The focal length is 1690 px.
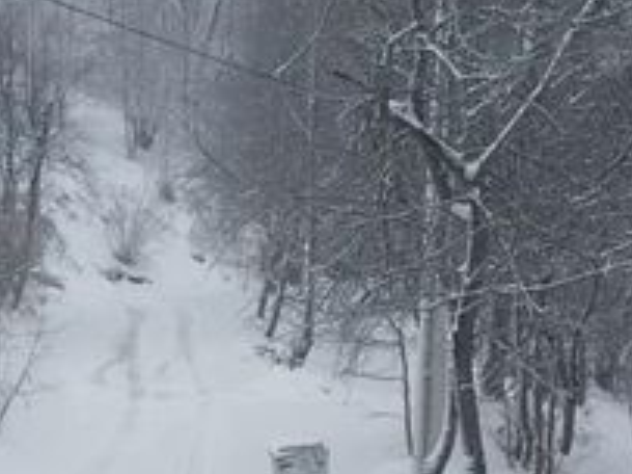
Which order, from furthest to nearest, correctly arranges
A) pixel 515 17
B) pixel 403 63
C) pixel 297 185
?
pixel 297 185 > pixel 403 63 > pixel 515 17

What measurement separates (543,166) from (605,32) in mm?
3030

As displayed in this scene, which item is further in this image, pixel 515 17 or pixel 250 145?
pixel 250 145

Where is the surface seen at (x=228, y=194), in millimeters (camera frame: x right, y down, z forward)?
(-2703, -1304, 52631)

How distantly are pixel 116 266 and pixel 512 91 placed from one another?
45940 millimetres

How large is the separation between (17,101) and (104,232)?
8822 mm

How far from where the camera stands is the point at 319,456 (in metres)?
19.4

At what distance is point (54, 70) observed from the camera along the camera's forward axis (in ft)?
211

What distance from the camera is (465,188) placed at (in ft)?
47.1

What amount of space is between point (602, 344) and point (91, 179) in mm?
46909

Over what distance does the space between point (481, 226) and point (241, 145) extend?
106 ft

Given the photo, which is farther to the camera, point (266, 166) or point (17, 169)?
point (17, 169)

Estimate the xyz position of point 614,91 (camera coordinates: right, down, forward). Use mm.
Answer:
(2692, -1309, 16006)

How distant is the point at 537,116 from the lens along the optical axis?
15902mm

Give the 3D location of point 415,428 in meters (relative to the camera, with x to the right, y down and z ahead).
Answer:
(1.22, 2.37, 21.15)

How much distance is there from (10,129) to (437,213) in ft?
125

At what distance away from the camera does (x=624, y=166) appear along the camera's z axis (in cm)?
1489

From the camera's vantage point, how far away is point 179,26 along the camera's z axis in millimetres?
73931

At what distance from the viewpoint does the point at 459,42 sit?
14.3 m

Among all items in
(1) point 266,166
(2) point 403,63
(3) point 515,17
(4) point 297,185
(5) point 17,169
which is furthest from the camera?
(5) point 17,169

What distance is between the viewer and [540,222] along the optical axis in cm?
1584

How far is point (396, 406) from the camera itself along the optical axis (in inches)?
1237
